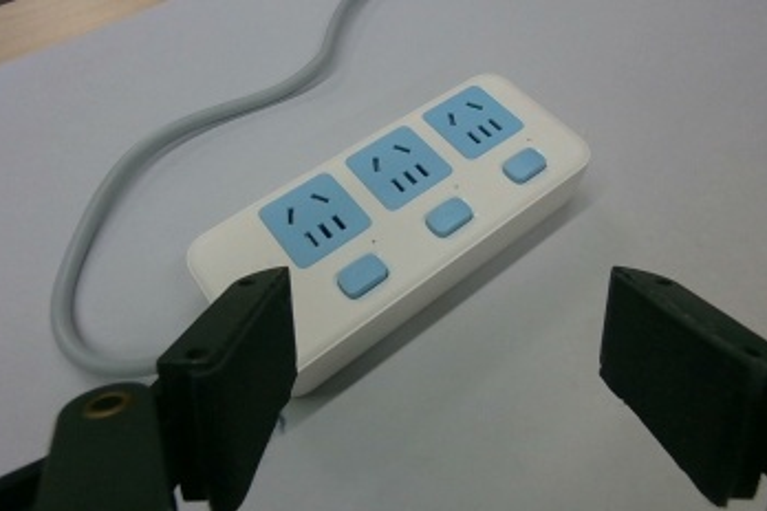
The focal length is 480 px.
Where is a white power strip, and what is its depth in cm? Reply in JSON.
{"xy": [384, 225], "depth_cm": 18.8}
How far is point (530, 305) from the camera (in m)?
0.207
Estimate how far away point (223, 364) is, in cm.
6.9
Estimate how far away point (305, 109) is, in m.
0.261
